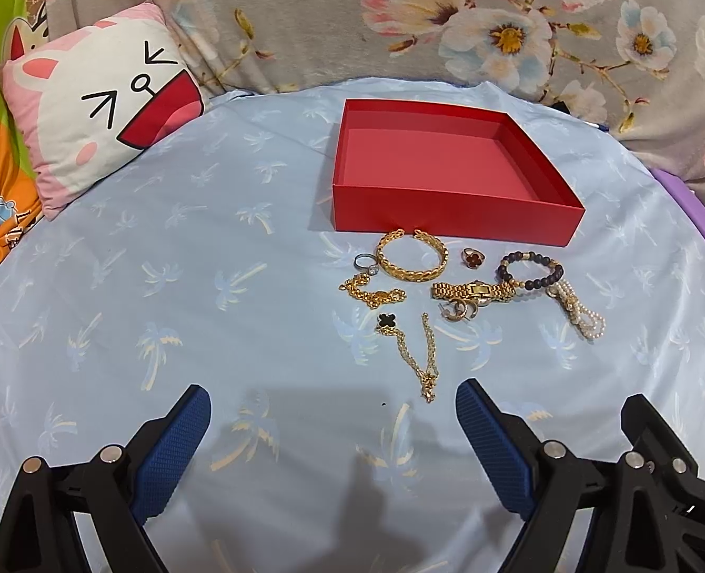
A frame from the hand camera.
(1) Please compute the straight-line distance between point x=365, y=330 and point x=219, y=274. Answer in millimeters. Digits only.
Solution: 131
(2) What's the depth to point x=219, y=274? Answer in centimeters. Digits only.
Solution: 25.5
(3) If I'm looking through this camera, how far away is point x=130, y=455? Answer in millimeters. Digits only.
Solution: 62
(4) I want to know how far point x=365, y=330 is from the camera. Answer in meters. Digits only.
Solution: 0.221
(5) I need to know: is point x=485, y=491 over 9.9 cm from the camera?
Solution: yes
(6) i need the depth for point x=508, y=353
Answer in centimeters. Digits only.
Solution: 20.7
